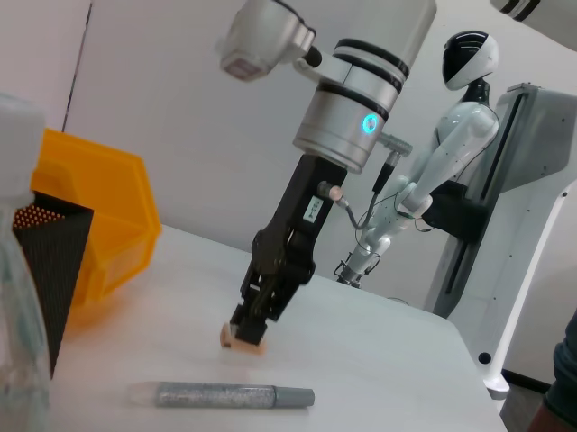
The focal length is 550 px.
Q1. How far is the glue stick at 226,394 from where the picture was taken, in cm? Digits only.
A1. 36.0

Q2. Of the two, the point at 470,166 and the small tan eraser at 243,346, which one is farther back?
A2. point at 470,166

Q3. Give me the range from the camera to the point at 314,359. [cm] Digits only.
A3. 47.7

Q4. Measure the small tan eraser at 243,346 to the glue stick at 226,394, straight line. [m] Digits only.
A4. 0.075

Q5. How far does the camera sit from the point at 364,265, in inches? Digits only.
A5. 76.6

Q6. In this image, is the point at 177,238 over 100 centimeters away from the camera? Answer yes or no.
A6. no

